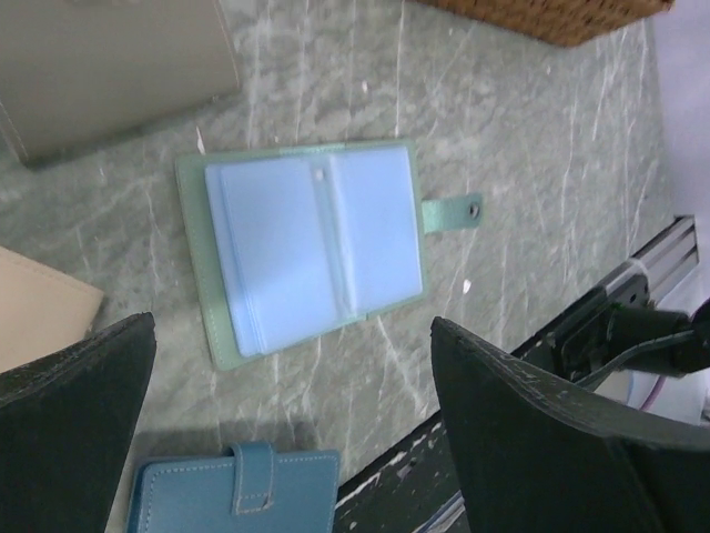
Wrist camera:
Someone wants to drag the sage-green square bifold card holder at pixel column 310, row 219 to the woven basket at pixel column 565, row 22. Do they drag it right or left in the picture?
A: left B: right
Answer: B
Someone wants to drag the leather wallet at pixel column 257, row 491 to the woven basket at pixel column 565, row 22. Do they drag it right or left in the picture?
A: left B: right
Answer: B
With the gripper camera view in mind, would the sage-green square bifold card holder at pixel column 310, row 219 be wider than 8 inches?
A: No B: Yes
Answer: A
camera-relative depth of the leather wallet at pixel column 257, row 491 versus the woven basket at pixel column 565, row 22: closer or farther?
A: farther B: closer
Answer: B
